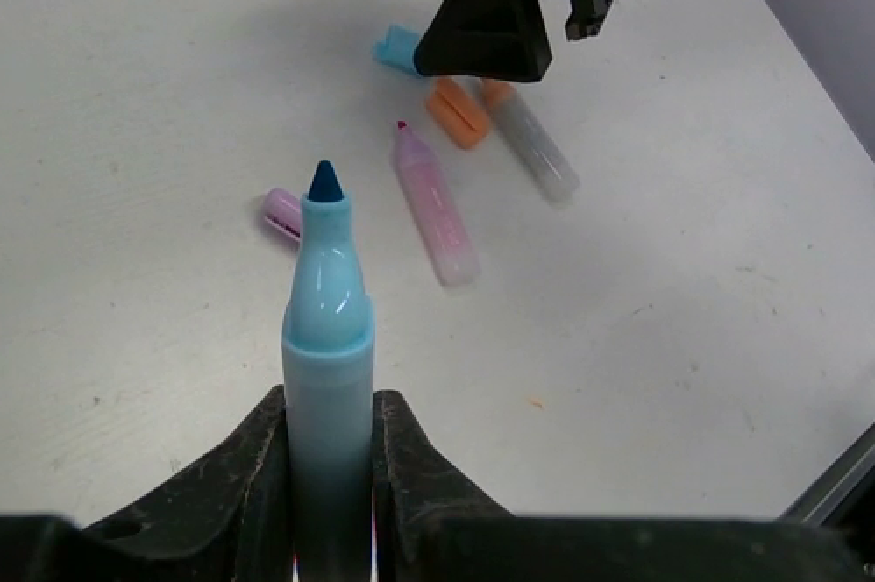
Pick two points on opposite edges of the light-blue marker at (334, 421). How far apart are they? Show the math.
Real size ≈ 1.4 cm
Edge pixels: (286, 421), (370, 421)
Size in pixels = 370 - 286 = 84 px
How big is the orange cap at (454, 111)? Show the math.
Real size ≈ 4.1 cm
Edge pixels: (433, 90), (481, 138)
Size in pixels = √((481 - 433)² + (138 - 90)²) = 68 px
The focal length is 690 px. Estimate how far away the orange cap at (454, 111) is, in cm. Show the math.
Depth = focal length · real size / size in pixels = 690 · 4.1 / 68 = 41.6 cm
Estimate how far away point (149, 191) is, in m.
0.344
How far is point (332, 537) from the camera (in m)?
0.119
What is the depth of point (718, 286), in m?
0.477
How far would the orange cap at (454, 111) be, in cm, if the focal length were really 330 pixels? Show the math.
Depth = focal length · real size / size in pixels = 330 · 4.1 / 68 = 19.9 cm
